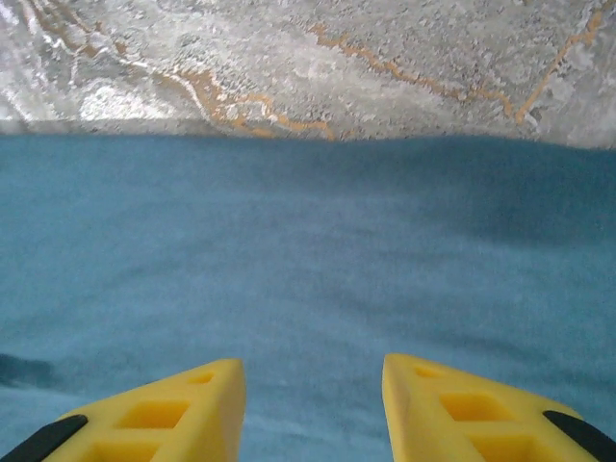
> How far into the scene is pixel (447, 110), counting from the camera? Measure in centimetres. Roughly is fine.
12cm.
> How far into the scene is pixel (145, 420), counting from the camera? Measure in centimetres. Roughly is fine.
7cm.
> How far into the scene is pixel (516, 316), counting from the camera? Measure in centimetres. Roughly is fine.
13cm.
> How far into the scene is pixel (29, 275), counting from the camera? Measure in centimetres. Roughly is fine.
20cm.
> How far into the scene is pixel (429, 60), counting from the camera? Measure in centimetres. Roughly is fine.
12cm.
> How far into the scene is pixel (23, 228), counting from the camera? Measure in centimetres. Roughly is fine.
19cm.
